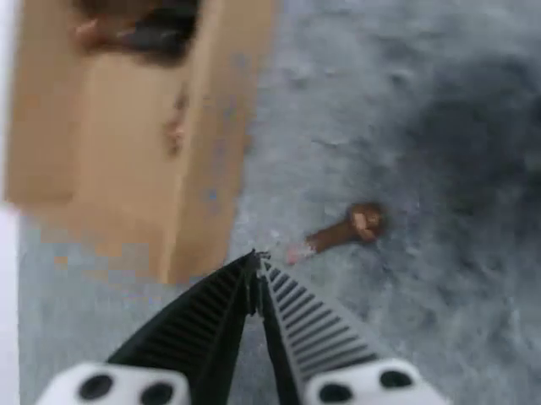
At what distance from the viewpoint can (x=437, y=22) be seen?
0.537 ft

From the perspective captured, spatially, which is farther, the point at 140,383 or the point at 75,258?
the point at 75,258

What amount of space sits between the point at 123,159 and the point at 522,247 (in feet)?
0.778

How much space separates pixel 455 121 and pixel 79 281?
0.293m

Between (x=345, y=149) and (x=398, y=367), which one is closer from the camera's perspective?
(x=398, y=367)

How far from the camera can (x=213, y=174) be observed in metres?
0.193

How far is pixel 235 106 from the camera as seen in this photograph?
0.192 metres

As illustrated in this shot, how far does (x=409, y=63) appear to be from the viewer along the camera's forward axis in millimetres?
171

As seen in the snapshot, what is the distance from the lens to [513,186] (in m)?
0.157

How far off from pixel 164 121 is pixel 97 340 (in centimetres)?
19.0

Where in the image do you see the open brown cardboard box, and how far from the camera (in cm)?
[208,169], 18.9 cm

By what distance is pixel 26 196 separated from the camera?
263mm

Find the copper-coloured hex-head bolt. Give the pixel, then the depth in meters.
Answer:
[334, 235], 0.190 meters

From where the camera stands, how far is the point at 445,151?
167 millimetres

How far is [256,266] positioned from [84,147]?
21.6 centimetres

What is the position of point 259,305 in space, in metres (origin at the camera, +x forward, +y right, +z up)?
(0.116, -0.003, -0.031)

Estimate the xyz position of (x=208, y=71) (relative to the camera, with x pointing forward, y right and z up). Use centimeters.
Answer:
(16.6, -2.7, 5.7)

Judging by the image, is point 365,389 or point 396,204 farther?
point 396,204

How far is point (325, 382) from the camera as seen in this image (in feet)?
0.242
